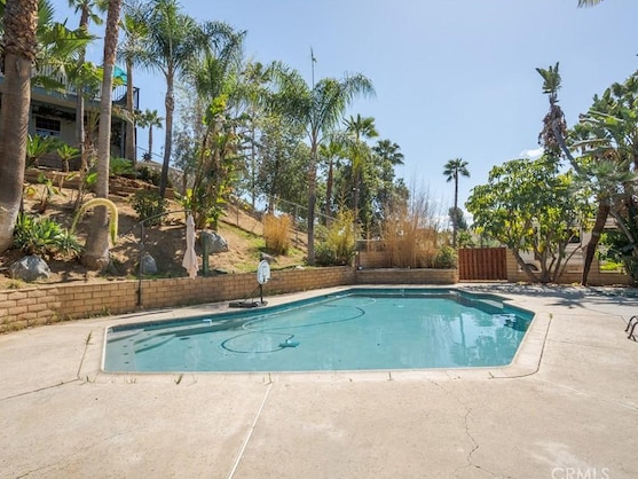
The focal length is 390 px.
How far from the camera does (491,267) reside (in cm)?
1507

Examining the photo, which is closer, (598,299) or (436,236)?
(598,299)

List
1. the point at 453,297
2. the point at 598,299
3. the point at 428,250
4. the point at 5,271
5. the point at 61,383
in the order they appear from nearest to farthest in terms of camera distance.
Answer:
the point at 61,383 → the point at 5,271 → the point at 598,299 → the point at 453,297 → the point at 428,250

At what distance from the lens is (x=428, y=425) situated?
274cm

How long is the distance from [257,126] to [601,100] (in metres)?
14.2

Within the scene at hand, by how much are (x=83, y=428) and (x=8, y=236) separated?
629 cm

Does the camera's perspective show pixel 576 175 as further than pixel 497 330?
Yes

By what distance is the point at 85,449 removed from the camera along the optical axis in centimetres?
237

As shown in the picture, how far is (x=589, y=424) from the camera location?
9.19ft

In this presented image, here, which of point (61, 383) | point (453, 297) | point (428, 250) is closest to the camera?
point (61, 383)

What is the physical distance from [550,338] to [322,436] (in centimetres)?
407

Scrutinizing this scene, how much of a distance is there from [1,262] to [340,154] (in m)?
16.8

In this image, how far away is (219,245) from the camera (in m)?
11.3

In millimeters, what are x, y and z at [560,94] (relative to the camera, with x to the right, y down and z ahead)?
(9334, -5616, 15651)

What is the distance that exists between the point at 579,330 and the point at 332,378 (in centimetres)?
415

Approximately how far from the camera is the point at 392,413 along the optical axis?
2947 millimetres

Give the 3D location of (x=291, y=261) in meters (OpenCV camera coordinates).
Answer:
(-0.92, 0.74, 12.97)

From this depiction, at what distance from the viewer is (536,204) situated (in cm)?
1241

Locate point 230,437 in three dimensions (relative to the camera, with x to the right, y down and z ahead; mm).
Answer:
(-578, 1290, 2537)

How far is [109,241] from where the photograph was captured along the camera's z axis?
28.5ft

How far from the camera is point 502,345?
6.33 metres

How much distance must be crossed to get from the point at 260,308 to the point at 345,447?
642 centimetres

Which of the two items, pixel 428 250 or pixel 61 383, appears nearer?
pixel 61 383
